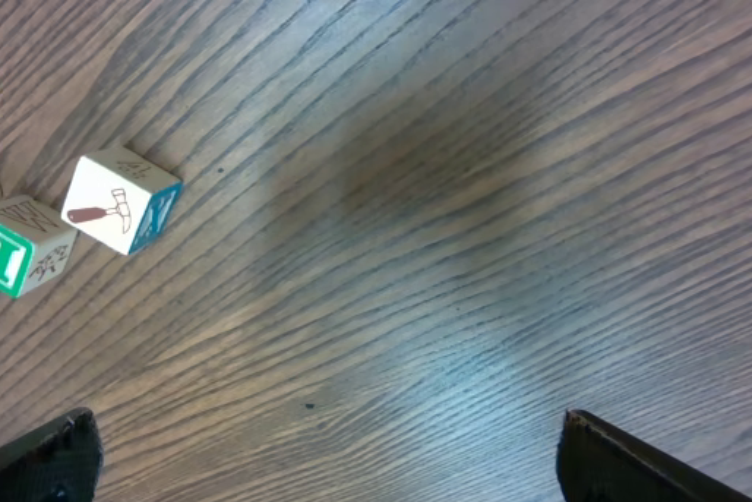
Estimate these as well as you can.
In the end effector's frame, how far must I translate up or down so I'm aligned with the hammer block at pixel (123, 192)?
2.1 cm up
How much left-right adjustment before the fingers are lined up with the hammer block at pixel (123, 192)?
7.7 cm to the left
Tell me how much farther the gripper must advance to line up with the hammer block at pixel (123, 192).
about 10.1 cm
